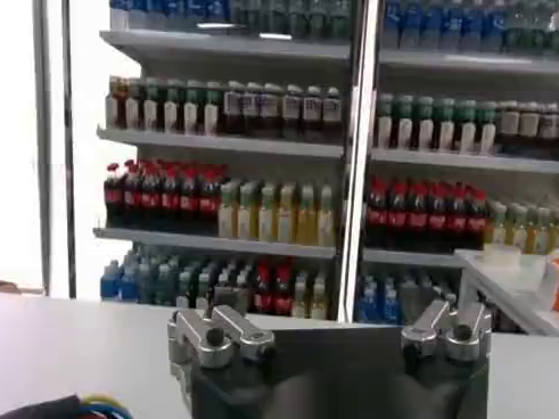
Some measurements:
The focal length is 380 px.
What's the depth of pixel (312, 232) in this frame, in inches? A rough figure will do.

54 in

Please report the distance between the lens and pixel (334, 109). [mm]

1334 mm

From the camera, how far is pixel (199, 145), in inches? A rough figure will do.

54 in

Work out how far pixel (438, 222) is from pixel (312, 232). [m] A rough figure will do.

0.45 m

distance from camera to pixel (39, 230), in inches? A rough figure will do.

85 in

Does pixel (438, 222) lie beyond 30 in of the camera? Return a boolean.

true

